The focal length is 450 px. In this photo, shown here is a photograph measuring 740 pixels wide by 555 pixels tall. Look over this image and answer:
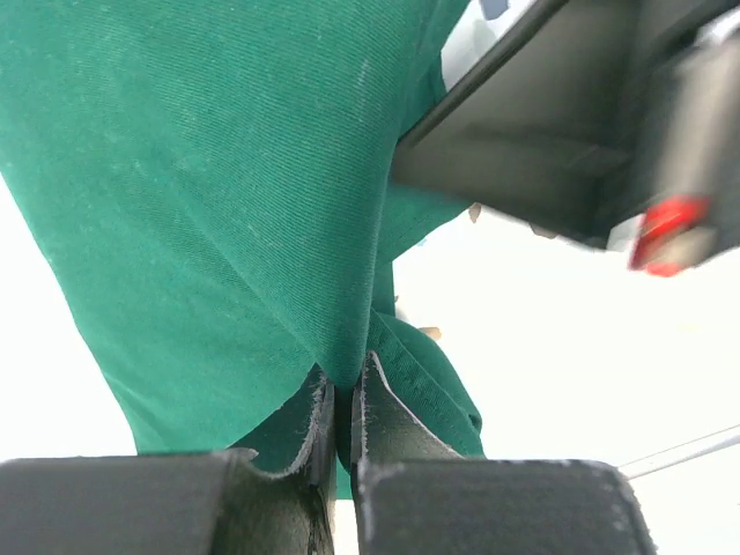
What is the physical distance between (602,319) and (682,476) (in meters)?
0.15

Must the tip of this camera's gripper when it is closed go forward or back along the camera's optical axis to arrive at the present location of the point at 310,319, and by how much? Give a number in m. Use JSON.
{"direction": "back", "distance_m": 0.035}

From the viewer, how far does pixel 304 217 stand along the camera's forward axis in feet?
0.36

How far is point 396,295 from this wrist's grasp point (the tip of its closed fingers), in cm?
9.1

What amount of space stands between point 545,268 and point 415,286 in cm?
6.6

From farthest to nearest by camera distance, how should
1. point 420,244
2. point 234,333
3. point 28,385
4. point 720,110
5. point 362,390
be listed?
1. point 28,385
2. point 420,244
3. point 234,333
4. point 362,390
5. point 720,110

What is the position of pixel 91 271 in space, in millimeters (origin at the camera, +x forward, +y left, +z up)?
(203, 130, 5)

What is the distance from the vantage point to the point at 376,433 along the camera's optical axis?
8.1 centimetres

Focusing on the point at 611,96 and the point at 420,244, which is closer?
the point at 611,96

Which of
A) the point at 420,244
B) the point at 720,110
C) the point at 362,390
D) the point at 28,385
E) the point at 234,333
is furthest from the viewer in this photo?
the point at 28,385

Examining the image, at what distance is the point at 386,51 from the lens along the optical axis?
0.10m

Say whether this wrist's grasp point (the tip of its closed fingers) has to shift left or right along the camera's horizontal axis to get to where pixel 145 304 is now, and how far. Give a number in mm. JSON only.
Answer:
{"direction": "left", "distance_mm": 96}

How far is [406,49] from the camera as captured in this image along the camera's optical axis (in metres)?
0.10

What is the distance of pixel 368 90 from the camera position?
0.10 m

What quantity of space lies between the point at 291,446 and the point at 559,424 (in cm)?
24.6

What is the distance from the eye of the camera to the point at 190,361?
204 millimetres

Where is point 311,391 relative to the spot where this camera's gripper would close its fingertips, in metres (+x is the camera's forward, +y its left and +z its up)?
(-0.043, 0.007, -0.001)

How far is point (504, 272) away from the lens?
9.00 inches

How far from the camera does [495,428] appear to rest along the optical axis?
0.28 meters

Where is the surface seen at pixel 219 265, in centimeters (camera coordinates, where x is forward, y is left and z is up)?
(16.8, 5.9, 0.6)

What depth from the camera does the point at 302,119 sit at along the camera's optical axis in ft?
0.36

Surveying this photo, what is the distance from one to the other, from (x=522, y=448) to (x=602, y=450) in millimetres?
52

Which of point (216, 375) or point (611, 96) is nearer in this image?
point (611, 96)

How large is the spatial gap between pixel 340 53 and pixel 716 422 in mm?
309

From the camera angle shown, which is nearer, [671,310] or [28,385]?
[671,310]

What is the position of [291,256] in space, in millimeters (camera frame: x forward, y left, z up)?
(113, 21, 6)
